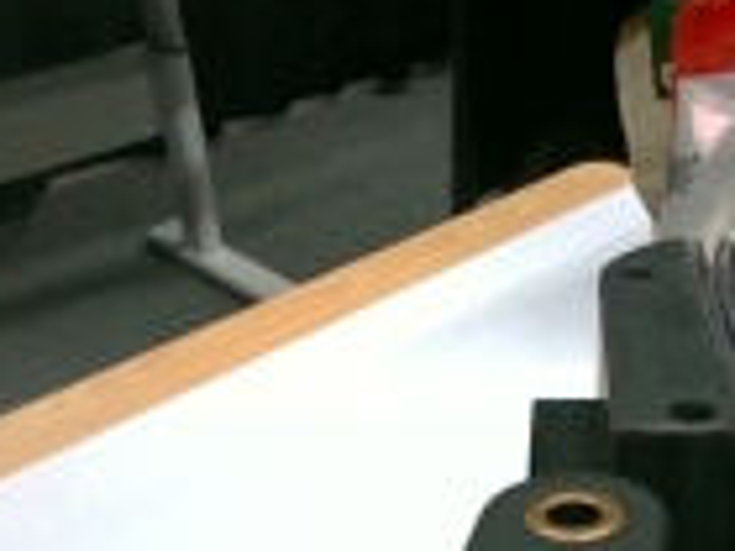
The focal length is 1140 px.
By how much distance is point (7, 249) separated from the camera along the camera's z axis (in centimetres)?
228.2

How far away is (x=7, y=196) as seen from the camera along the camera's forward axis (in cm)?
236.8

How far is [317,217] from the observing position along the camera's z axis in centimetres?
232.0

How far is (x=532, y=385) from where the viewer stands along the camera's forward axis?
1.819ft

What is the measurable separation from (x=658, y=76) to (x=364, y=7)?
2.42 meters

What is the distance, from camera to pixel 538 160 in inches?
66.39

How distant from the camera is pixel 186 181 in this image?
6.863ft

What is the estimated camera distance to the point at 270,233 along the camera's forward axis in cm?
226.5

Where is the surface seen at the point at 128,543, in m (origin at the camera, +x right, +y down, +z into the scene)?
(-0.092, 0.107, 0.476)

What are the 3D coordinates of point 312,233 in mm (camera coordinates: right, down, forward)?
(-93, -76, 2257)

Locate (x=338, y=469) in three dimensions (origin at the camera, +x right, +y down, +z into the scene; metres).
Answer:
(-0.011, 0.085, 0.508)

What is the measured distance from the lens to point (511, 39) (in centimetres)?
163.8

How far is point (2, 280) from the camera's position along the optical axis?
216.9cm

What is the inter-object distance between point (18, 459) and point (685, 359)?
0.48m

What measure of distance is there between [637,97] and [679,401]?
0.45 metres

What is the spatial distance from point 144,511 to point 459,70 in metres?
1.30

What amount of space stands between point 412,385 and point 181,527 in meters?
0.14

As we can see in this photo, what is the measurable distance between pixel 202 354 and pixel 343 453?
0.12 metres
